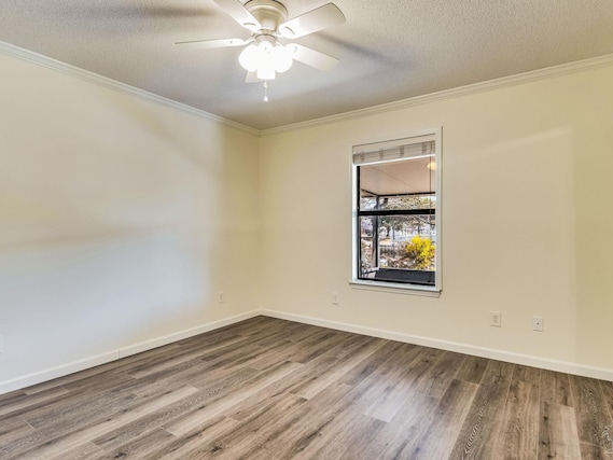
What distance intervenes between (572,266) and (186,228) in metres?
3.45

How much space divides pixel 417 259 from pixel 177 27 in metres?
2.88

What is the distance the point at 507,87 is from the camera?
9.53 feet

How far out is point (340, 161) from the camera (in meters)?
3.91

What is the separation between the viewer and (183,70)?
9.23 ft

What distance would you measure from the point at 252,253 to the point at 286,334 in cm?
119

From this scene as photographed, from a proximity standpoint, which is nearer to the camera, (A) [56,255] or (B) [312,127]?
(A) [56,255]

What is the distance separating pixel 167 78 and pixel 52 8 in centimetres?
94

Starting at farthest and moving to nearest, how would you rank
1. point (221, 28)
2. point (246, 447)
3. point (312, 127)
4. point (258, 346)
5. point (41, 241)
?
point (312, 127)
point (258, 346)
point (41, 241)
point (221, 28)
point (246, 447)

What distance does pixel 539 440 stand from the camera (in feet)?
6.05

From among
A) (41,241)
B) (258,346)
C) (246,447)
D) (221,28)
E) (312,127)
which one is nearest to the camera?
(246,447)

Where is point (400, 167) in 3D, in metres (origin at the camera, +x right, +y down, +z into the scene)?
(1.00, -0.66, 3.72)

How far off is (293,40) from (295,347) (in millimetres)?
2588

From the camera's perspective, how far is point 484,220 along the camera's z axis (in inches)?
119

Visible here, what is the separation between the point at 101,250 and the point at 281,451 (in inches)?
86.8

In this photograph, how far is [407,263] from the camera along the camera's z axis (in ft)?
12.2

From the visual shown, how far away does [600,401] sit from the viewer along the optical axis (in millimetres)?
2222

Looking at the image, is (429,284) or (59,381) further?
(429,284)

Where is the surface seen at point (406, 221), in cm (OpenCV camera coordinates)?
(105, -9, 366)

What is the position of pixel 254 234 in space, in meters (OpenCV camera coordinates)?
(-0.66, 0.06, 4.52)

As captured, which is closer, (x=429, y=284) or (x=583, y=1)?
(x=583, y=1)

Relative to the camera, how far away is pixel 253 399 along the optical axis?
2.36 m

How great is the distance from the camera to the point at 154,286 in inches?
134
